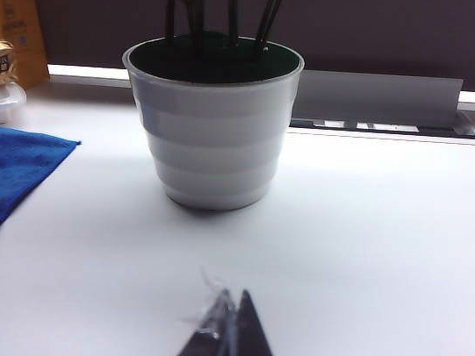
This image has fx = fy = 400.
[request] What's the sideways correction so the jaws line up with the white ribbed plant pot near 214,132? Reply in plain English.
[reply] About 0.040 meters left.
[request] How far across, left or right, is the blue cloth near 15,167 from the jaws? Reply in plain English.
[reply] 0.266 meters left.
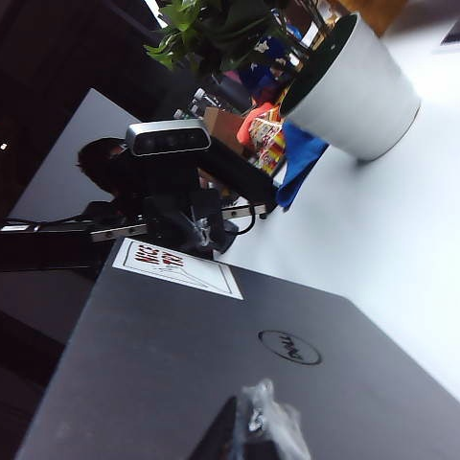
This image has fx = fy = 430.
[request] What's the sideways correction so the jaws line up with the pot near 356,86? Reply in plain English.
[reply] About 0.076 meters right.
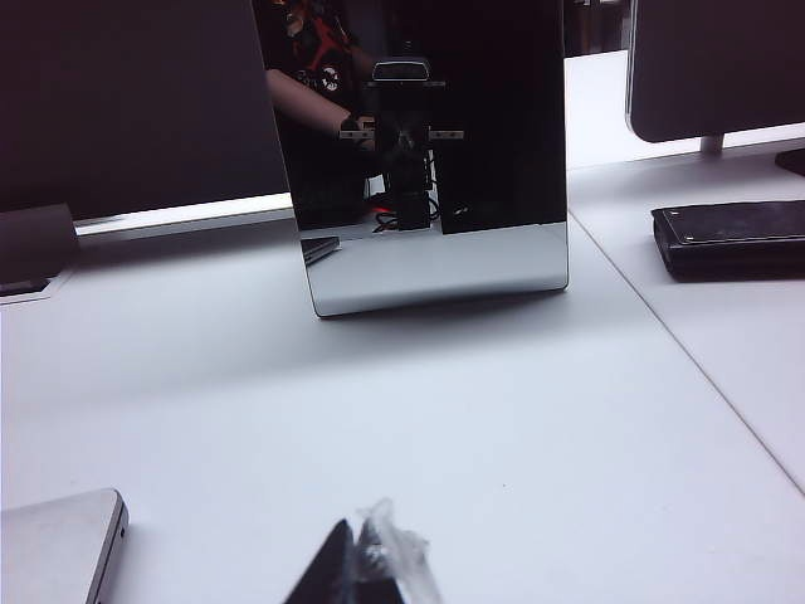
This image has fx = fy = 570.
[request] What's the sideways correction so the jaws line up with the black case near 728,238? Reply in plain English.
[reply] About 0.238 meters right.
